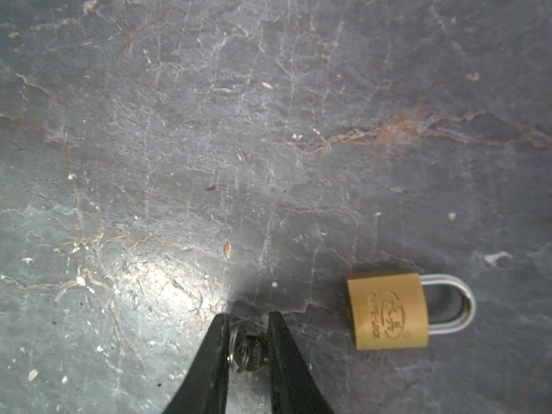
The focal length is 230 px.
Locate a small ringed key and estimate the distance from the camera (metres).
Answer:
(246, 353), 0.100 metres

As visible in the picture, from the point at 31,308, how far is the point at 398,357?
0.17 meters

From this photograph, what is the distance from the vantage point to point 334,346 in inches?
3.93

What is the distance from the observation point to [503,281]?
96mm

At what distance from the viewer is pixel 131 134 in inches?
3.97

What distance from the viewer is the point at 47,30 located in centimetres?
10.1

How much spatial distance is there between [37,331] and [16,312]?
0.02 metres

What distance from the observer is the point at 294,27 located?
96mm

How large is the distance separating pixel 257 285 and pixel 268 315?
0.01 metres

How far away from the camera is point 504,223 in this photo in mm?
96

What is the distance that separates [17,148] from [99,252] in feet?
0.23

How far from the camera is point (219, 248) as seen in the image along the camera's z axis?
0.10 meters

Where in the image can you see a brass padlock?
(389,309)

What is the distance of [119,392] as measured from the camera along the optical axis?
10.5cm

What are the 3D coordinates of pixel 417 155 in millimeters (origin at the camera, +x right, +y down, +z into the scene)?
(54, -19, 96)

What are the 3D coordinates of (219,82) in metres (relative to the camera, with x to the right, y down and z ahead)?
(-0.025, -0.051, 0.098)
